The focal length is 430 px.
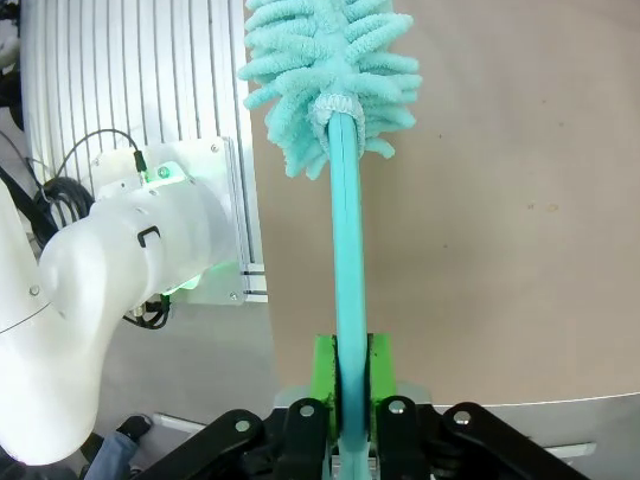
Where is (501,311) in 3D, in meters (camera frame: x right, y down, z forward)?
(0.187, 0.073, 0.416)

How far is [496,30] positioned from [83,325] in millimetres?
431

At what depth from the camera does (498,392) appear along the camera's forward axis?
44.7 centimetres

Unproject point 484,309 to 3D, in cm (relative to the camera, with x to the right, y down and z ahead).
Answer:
(16.9, 7.2, 42.2)

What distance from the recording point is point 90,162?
1.823ft

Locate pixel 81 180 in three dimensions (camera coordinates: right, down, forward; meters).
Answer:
(-0.349, -0.086, 0.564)

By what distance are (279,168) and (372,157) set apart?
0.301 feet

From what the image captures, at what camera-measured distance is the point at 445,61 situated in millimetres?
359

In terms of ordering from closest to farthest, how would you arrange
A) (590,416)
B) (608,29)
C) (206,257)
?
(608,29)
(206,257)
(590,416)

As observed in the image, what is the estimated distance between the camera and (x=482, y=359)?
1.442 ft

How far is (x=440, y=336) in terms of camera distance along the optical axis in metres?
0.446

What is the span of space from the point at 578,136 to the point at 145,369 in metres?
1.703

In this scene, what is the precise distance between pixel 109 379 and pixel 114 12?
1.693m

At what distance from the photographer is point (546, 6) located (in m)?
0.311

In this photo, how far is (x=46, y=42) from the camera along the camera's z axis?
20.81 inches

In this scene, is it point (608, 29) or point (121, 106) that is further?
point (121, 106)

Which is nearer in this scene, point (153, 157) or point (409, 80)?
point (409, 80)

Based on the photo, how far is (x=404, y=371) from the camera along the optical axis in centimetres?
47.4

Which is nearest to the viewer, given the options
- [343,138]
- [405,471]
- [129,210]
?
[405,471]

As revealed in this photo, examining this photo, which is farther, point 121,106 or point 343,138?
point 121,106

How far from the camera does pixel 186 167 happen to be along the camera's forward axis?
20.25 inches

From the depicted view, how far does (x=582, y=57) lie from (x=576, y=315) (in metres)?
0.256

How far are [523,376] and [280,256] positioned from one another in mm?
300
